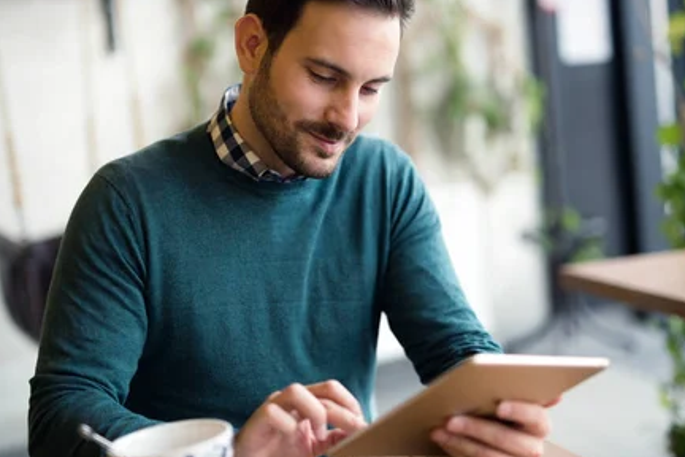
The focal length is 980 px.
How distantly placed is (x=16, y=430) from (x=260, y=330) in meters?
2.56

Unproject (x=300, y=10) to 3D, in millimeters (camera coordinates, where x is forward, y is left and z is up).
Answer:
(1295, 55, 288)

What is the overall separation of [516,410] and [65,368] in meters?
0.54

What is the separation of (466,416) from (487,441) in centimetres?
4

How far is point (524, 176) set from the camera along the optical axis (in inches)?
180

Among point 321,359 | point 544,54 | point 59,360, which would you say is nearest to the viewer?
point 59,360

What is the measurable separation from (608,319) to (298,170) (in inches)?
145

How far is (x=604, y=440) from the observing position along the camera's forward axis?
3307 mm

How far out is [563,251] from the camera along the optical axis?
4612 millimetres

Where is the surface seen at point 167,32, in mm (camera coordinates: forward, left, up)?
(3868, 689, 771)

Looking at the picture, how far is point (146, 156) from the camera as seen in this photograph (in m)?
1.42

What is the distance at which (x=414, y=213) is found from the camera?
1.52m

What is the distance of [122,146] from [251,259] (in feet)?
8.27

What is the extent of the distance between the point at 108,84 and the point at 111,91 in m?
0.03

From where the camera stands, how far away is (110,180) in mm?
1358

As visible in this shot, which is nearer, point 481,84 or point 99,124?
point 99,124

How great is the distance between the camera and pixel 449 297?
144cm

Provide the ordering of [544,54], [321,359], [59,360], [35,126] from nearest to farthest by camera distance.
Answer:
1. [59,360]
2. [321,359]
3. [35,126]
4. [544,54]

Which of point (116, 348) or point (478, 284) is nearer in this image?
point (116, 348)

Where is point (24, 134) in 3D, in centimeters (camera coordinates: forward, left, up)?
(363, 117, 35)

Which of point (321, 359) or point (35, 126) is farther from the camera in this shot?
point (35, 126)

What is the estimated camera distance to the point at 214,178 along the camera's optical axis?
142 cm

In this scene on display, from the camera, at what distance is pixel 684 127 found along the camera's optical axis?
2720 mm
